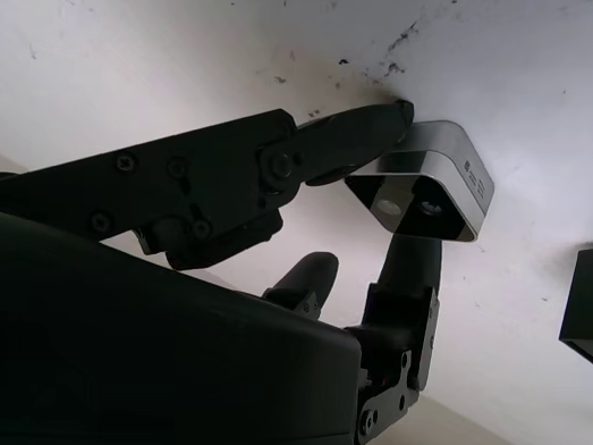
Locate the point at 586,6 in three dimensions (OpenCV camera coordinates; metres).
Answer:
(0.062, -0.046, 0.090)

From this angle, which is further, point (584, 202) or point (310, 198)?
point (310, 198)

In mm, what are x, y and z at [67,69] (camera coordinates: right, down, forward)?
(-131, -87, 263)

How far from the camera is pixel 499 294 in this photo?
0.779 feet

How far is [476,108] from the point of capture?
0.131m

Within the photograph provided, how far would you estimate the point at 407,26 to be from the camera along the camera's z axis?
4.69 inches

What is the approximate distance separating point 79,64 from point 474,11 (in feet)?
0.708

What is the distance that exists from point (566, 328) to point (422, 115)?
0.289 feet

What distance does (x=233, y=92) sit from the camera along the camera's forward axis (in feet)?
0.635

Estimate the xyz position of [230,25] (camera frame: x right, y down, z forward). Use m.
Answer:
(-0.023, -0.069, 0.157)

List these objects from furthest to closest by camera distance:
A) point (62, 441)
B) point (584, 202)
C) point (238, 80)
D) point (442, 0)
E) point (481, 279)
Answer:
point (481, 279) → point (238, 80) → point (584, 202) → point (442, 0) → point (62, 441)

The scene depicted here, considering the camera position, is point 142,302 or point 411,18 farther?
point 411,18

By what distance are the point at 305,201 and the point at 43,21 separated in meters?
0.159

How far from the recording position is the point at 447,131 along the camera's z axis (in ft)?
0.456

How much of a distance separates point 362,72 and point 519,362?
282 mm

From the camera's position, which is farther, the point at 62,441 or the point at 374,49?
the point at 374,49

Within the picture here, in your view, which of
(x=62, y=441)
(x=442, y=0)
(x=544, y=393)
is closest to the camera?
(x=62, y=441)

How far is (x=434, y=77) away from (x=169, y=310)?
0.105m

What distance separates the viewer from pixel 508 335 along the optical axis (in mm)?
287

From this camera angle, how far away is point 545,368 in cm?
31.1

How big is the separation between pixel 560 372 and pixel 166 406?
0.327m

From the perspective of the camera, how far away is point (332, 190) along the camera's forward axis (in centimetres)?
22.9

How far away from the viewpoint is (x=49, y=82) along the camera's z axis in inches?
11.63
